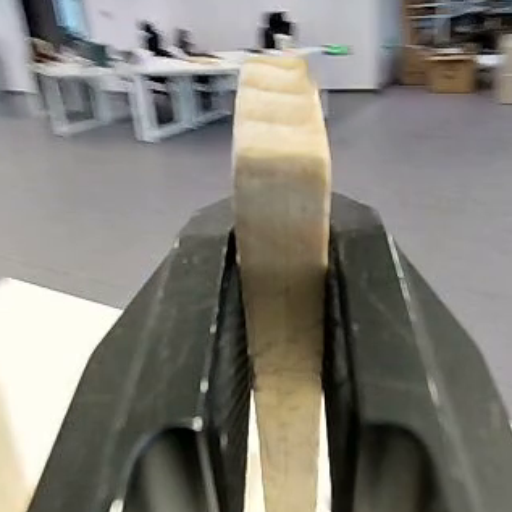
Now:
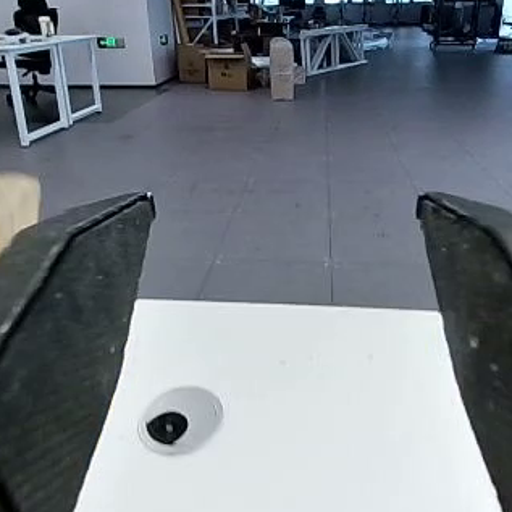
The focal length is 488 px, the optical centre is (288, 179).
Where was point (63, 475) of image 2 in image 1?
on the gripper
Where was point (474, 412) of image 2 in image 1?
on the gripper
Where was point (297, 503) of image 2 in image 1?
out of view
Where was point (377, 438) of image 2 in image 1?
out of view
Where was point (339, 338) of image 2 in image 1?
out of view
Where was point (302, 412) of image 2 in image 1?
out of view
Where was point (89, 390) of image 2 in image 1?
on the gripper
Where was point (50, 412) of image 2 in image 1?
on the gripper
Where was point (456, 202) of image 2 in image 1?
on the gripper
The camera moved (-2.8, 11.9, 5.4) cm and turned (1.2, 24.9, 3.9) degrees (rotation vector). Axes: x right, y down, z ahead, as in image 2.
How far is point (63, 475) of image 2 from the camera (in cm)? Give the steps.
In image 1: it moves with the camera, so can't triangulate
Depth ≈ 6.7 cm
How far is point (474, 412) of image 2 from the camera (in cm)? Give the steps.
In image 1: it moves with the camera, so can't triangulate
Depth ≈ 7.8 cm
